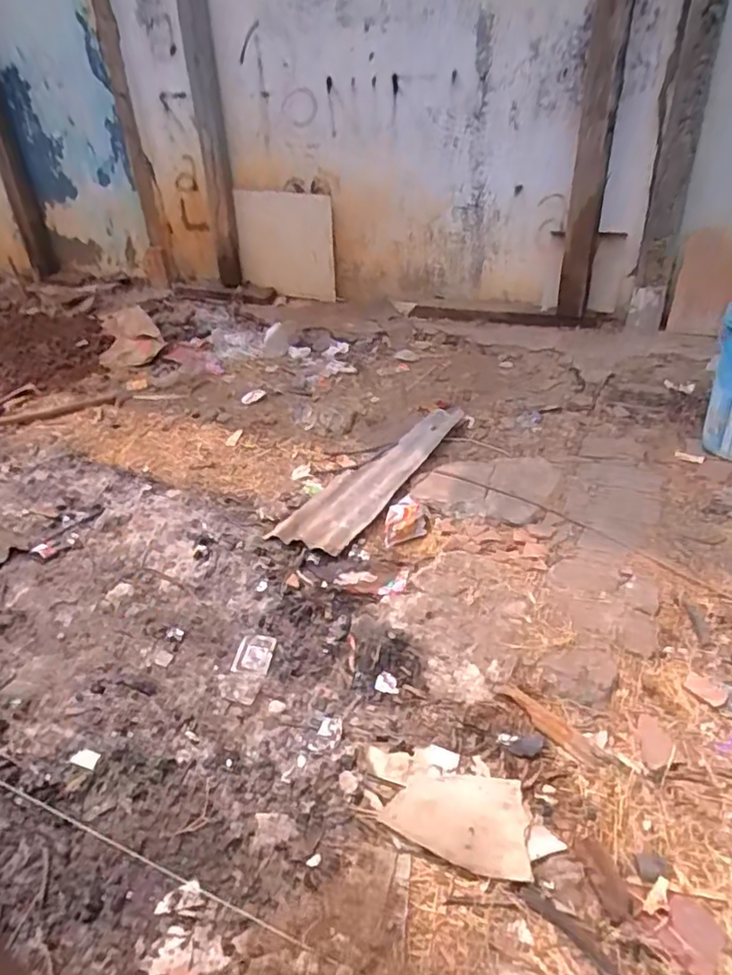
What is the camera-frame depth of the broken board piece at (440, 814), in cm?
91.1
